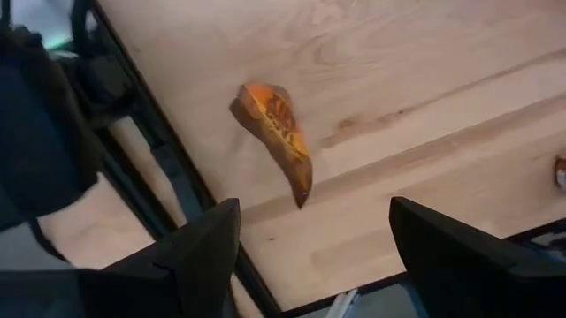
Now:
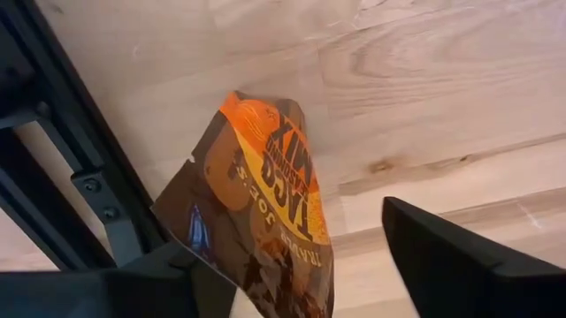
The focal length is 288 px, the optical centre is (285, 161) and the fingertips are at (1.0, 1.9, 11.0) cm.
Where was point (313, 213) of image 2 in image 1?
[297, 138]
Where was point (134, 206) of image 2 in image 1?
[189, 169]
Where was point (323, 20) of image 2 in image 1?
[292, 35]
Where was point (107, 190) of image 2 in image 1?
[172, 156]
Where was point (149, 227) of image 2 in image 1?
[199, 186]
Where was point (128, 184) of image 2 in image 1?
[183, 154]
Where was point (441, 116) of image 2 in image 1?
[377, 84]
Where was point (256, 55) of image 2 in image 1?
[254, 60]
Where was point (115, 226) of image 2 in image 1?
[178, 181]
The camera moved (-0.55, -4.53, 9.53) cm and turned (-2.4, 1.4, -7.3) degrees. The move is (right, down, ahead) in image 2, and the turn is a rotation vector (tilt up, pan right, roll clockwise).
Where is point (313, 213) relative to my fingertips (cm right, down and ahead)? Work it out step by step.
Match in image 1: (297, 138)
Lens distortion: small
With the camera's turn undone = (297, 138) rotated by (2.4, -1.4, 7.3) degrees = (294, 127)
Disparity in y = 127 − 213 = -86 px
Pixels from centre = 127 − 161 = -34 px
Depth = (focal length × move down − pixels from centre × move ahead) / disparity = (288 × (-4.53) − (-34) × 9.53) / (-86) = (-1304.64 − (-324.02)) / (-86) = -980.62 / (-86) = 11.4 cm
Right of the camera = (x − centre x) × depth / focal length = (313 − 285) × 11.4 / 288 = 1.1 cm
Down from the camera = (y − centre y) × depth / focal length = (213 − 161) × 11.4 / 288 = 2.1 cm
From the fingertips = (right, down, depth) − fingertips = (1.1, 2.1, 11.4) − (1.0, 1.9, 11.0) = (0.1, 0.2, 0.4) cm
Between the fingers? yes
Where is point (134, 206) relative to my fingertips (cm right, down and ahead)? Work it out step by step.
Match in image 1: (189, 169)
Lens distortion: small
With the camera's turn undone = (189, 169) rotated by (2.4, -1.4, 7.3) degrees = (182, 144)
Disparity in y = 144 − 206 = -62 px
Pixels from centre = 144 − 161 = -17 px
Depth = (focal length × move down − pixels from centre × move ahead) / disparity = (288 × (-4.53) − (-17) × 9.53) / (-62) = (-1304.64 − (-162.01)) / (-62) = -1142.63 / (-62) = 18.4 cm
Right of the camera = (x − centre x) × depth / focal length = (134 − 285) × 18.4 / 288 = -9.6 cm
Down from the camera = (y − centre y) × depth / focal length = (206 − 161) × 18.4 / 288 = 2.9 cm
From the fingertips = (right, down, depth) − fingertips = (-9.6, 2.9, 18.4) − (1.0, 1.9, 11.0) = (-10.6, 1.0, 7.4) cm
Between the fingers? no
